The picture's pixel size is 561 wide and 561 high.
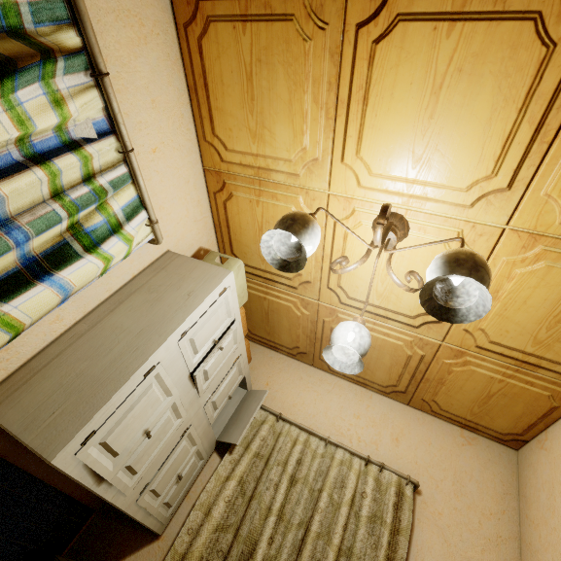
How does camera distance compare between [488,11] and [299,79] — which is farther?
[299,79]

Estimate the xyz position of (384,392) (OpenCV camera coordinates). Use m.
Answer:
(0.86, 0.93, 2.54)

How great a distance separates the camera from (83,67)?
115cm

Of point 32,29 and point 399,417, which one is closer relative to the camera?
point 32,29

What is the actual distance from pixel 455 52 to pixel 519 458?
100 inches

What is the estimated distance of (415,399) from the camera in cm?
241

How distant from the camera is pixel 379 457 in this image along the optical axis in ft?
7.28

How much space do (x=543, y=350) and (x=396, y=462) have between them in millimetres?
1209

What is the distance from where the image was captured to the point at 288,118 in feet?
5.12

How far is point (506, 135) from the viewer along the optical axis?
4.01 feet

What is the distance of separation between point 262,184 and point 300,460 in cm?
184

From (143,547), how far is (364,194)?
2458 millimetres

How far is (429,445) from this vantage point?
7.45 ft

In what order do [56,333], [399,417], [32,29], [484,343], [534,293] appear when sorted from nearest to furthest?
[32,29]
[56,333]
[534,293]
[484,343]
[399,417]

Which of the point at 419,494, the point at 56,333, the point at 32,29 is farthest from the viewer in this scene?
the point at 419,494

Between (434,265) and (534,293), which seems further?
(534,293)

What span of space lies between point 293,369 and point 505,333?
1624mm

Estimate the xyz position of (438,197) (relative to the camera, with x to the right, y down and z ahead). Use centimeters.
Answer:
(73, -38, 146)

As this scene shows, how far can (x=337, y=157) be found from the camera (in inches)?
61.6

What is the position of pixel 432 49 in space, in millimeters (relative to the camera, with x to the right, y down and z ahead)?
(550, -837, 1172)

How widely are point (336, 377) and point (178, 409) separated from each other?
152 centimetres

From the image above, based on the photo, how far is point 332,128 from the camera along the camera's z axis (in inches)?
58.9

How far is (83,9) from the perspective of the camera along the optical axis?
1067mm
